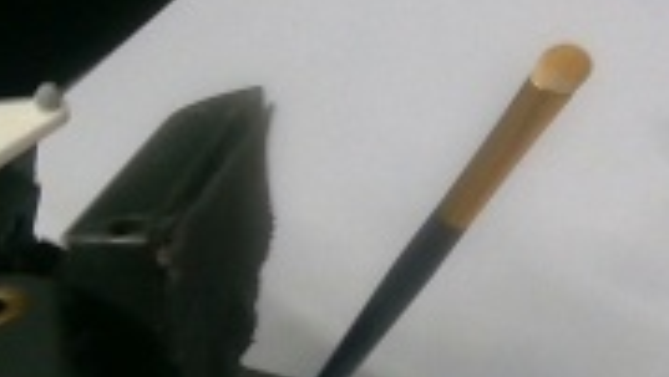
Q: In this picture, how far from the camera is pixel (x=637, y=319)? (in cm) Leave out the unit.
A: 32.8
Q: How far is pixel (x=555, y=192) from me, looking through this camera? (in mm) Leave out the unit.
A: 381
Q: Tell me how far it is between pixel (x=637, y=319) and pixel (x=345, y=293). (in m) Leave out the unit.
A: 0.130
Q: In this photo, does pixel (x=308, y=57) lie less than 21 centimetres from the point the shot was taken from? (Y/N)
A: N.
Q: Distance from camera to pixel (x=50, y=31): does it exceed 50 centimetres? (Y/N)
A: Y.
